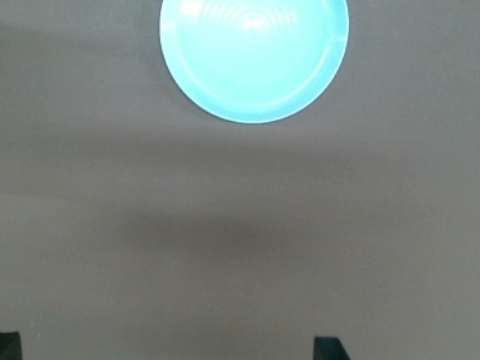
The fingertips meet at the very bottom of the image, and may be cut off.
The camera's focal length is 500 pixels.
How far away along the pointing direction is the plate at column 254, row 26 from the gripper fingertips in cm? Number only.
35.4

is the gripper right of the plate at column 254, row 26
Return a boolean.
false

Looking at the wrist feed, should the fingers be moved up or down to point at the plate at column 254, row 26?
up

